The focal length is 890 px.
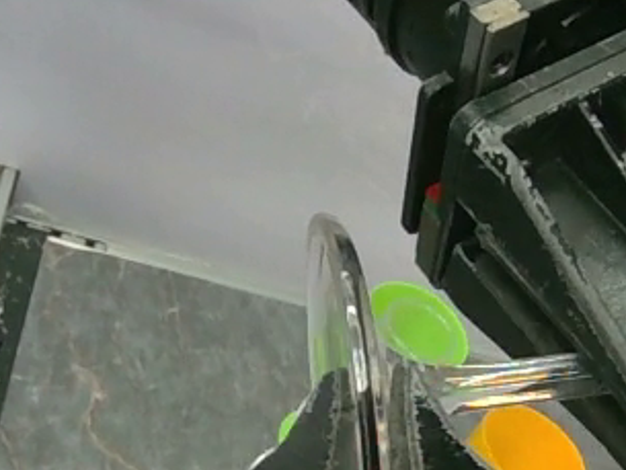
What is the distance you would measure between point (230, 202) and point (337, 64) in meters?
0.176

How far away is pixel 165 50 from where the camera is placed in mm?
737

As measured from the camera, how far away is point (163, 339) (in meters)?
0.745

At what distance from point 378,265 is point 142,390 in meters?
0.298

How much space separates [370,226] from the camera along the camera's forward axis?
87.1 cm

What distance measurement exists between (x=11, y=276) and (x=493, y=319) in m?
0.609

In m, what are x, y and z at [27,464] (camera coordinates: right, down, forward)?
(-0.195, 0.159, 0.617)

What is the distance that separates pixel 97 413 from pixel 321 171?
0.986ft

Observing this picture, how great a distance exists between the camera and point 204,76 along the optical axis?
0.753m

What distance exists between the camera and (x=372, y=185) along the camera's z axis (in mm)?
837

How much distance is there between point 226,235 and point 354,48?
235mm

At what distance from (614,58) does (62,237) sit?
2.251 feet

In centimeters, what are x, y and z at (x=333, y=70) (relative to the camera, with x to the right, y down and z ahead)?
(1.9, -13.6, 75.1)

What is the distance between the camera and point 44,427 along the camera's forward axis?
642 mm

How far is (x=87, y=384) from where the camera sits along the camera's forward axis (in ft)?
2.243

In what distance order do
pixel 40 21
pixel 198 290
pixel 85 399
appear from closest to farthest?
pixel 85 399
pixel 40 21
pixel 198 290

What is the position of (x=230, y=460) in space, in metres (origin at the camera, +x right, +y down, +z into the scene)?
(-0.063, 0.177, 0.691)

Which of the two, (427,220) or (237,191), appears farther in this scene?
(237,191)

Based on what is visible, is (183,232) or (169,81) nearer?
(169,81)

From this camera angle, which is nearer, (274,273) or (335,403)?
(335,403)

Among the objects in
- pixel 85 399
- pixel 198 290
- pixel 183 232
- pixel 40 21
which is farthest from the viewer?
pixel 183 232

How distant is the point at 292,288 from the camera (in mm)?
859

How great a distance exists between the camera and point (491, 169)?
0.163 m
